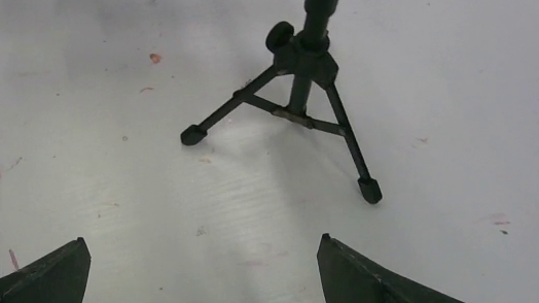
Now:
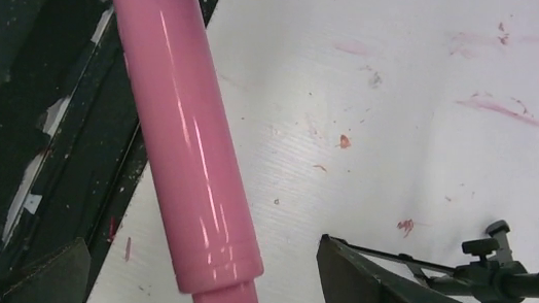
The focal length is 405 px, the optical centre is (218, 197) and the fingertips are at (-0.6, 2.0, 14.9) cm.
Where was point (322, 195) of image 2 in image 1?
[161, 108]
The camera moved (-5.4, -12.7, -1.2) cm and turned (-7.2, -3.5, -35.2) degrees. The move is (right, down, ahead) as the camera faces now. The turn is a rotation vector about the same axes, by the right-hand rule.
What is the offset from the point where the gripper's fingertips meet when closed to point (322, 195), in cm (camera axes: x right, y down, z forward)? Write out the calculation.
In image 1: (161, 108)
Lens distortion: small
With the camera's turn undone = (161, 108) rotated by (7.2, 3.5, 35.2) degrees = (262, 46)
Shift in y = 46 - 195 = -149 px
Pixels from centre = 46 - 197 = -151 px
Depth = (focal length × move down - pixels from centre × move ahead) / shift = (405 × (-12.7) - (-151) × (-1.2)) / (-149) = (-5143.5 - 181.2) / (-149) = -5324.7 / (-149) = 35.7 cm
Right of the camera = (x - centre x) × depth / focal length = (322 - 218) × 35.7 / 405 = 9.2 cm
Down from the camera = (y - centre y) × depth / focal length = (195 - 197) × 35.7 / 405 = -0.2 cm
Offset = (right, down, depth) - fingertips = (9.2, -0.2, 35.7) - (-0.6, 2.0, 14.9) = (9.8, -2.2, 20.8) cm
Would closing now pinch that exact spot? no
